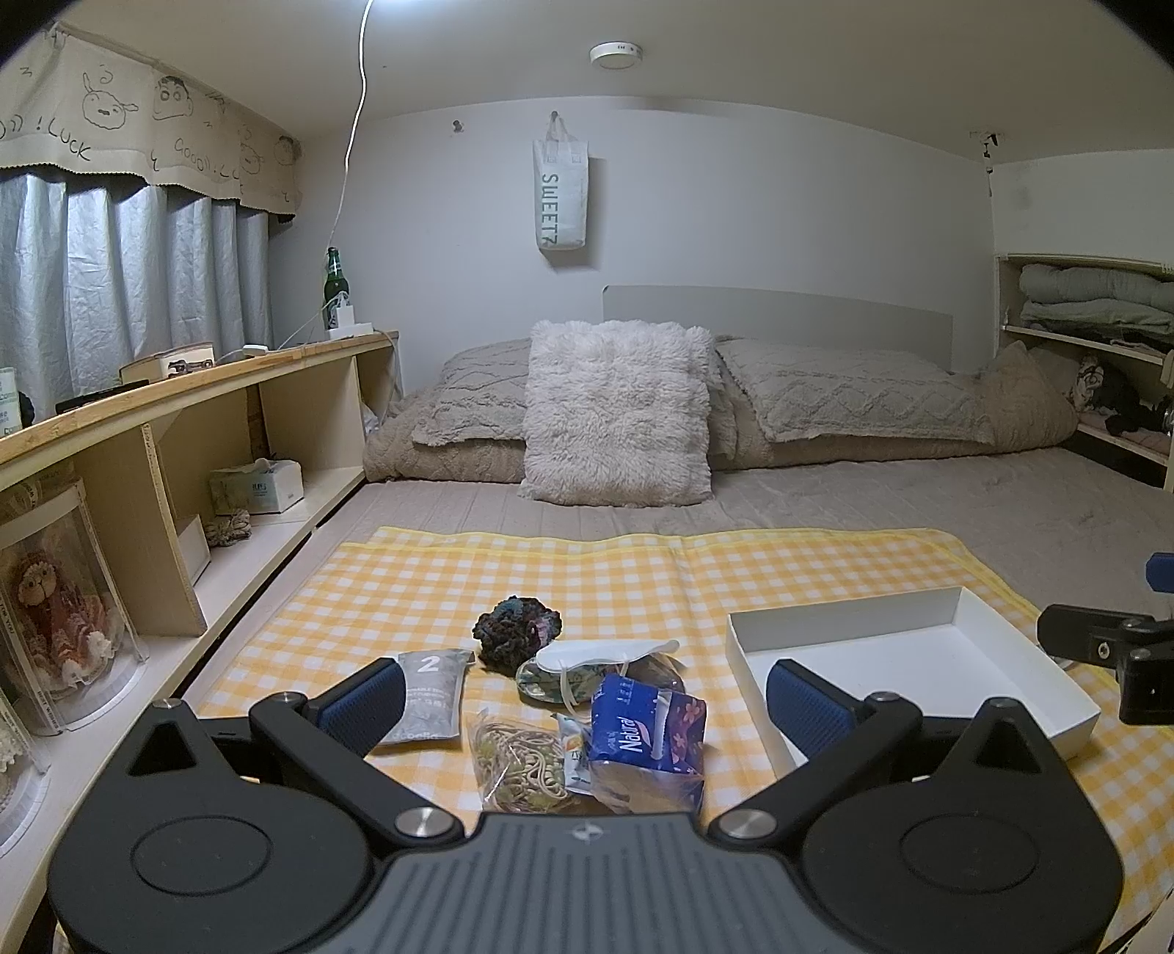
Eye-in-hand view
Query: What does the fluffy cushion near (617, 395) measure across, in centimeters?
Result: 35
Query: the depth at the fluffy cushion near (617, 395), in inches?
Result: 39
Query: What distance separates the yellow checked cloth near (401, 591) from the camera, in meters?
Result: 0.70
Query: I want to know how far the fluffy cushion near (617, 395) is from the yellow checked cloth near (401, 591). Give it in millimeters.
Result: 540
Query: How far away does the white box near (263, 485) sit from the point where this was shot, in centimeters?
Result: 86
